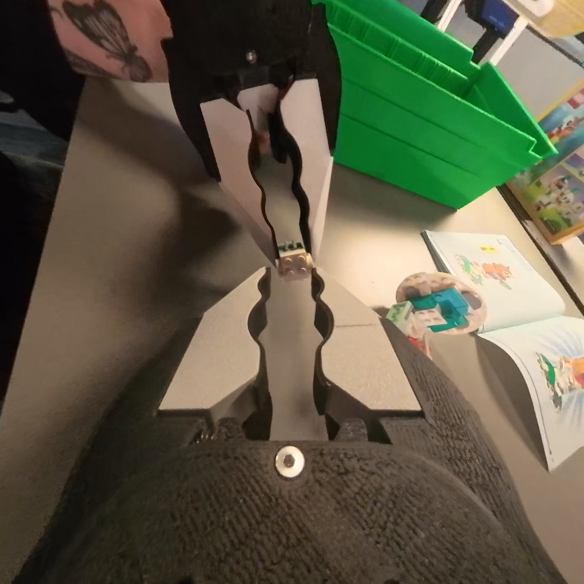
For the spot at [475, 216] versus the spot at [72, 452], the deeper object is the spot at [475, 216].
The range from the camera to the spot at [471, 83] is 36.4 centimetres.
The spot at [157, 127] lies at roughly 21.9 centimetres from the camera.
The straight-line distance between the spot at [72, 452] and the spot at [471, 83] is 58.8 centimetres.
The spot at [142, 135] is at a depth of 21.0 centimetres.
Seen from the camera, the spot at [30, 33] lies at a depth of 18.1 centimetres.
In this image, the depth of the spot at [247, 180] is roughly 14.6 centimetres.
